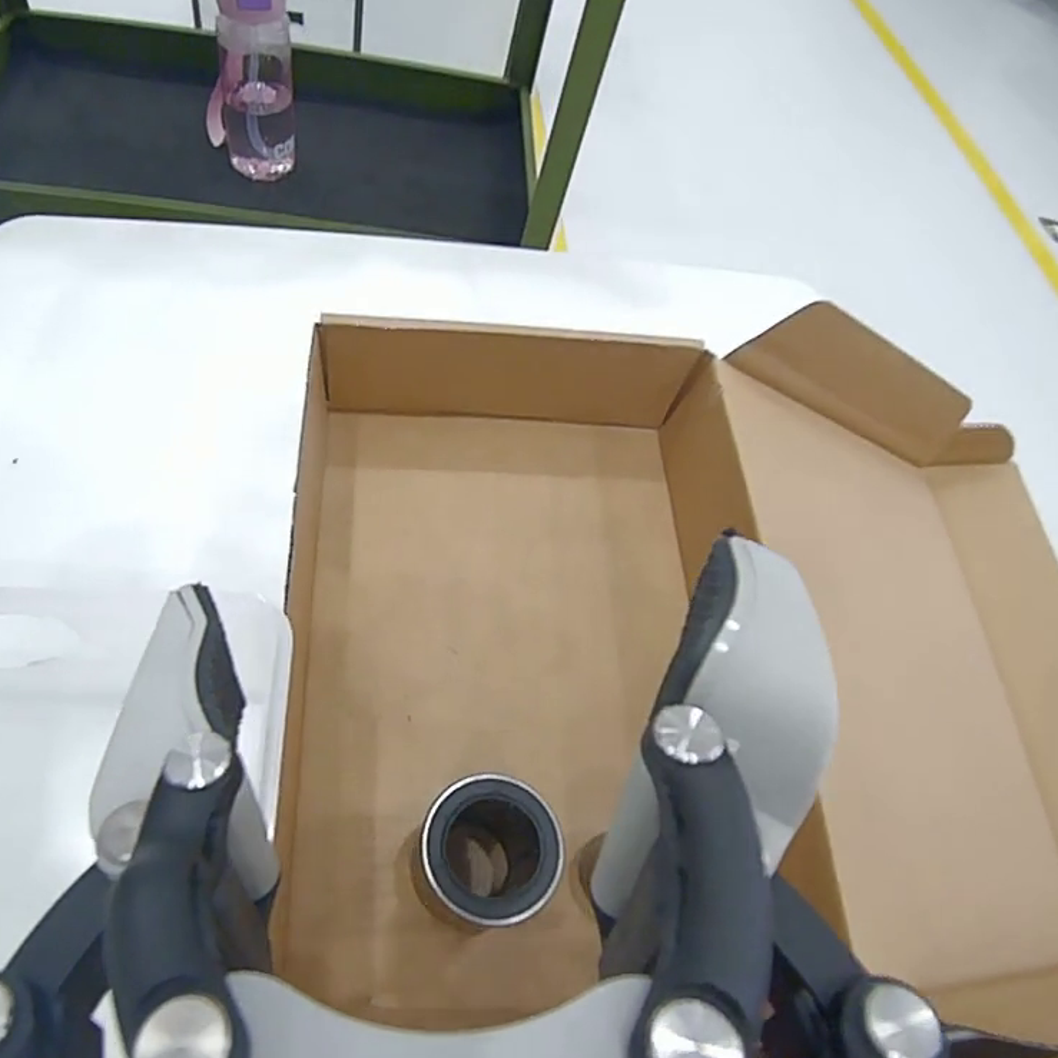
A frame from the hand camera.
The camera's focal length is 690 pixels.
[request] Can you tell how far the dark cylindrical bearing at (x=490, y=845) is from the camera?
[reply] I'd estimate 27.5 centimetres.
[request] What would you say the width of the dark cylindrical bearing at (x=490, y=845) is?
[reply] That'd be about 5.1 centimetres.
